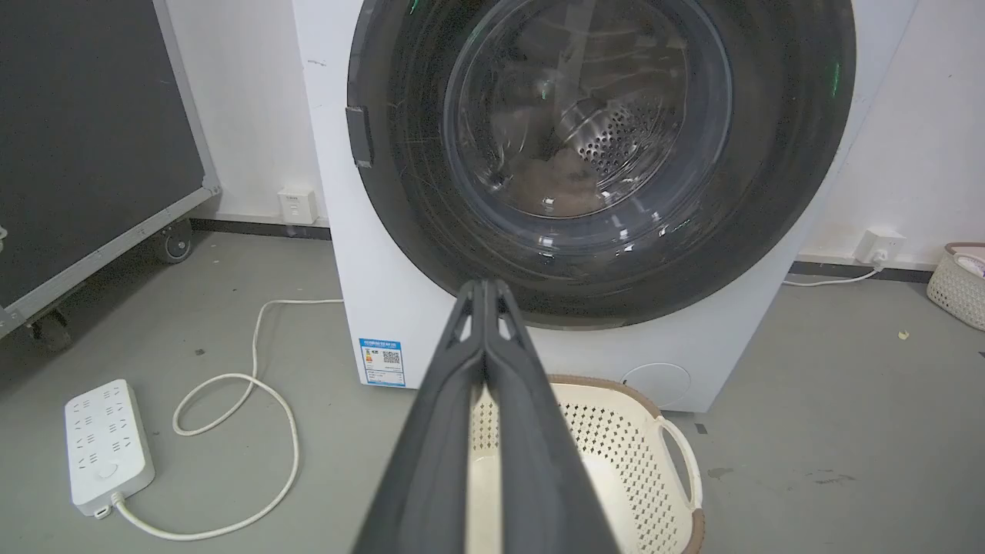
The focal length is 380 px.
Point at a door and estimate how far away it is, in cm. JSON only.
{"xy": [415, 193], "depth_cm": 44.4}
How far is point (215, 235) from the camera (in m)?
1.19
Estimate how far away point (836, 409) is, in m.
0.70
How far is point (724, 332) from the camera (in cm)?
54.9
